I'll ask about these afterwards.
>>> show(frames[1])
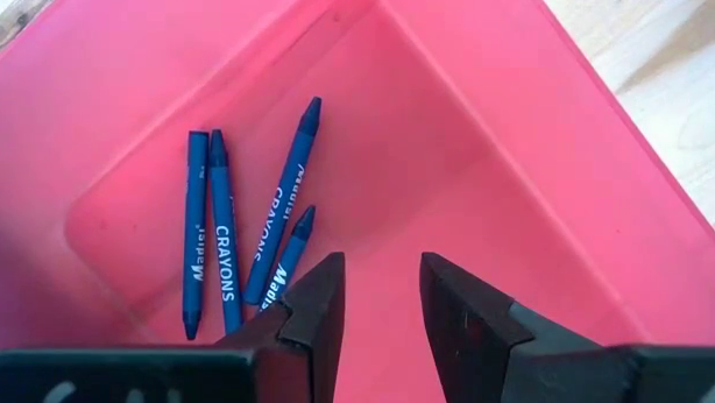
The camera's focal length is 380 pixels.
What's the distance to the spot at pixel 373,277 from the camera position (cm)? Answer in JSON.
{"estimate_cm": 16.4}

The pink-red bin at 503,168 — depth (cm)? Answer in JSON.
{"estimate_cm": 16.1}

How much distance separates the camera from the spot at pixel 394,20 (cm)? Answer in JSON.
{"estimate_cm": 15.3}

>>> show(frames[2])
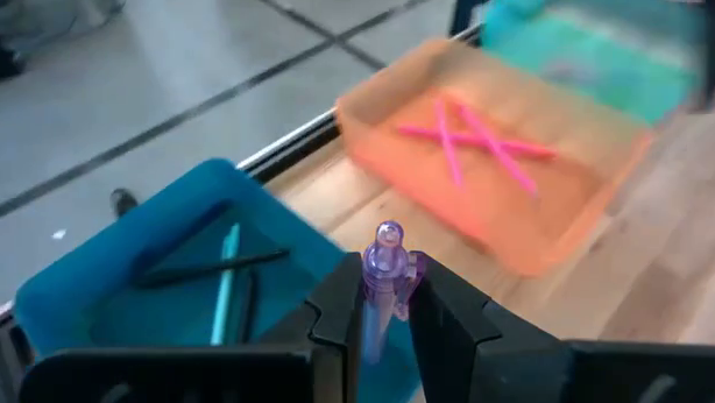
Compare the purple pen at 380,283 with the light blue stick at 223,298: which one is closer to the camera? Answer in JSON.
{"estimate": "purple pen"}

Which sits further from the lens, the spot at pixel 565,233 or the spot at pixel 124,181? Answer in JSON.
{"estimate": "spot at pixel 124,181"}

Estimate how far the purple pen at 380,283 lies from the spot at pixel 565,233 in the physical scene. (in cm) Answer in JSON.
{"estimate_cm": 29.8}

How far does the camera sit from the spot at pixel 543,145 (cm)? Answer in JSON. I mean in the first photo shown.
{"estimate_cm": 16.1}

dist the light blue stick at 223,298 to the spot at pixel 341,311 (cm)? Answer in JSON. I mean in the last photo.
{"estimate_cm": 28.1}

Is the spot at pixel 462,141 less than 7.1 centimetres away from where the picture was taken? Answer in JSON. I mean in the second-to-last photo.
{"estimate": false}

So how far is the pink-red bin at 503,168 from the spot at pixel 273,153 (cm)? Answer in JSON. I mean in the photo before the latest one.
{"estimate_cm": 9.8}

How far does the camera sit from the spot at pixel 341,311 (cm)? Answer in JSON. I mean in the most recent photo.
{"estimate_cm": 7.0}

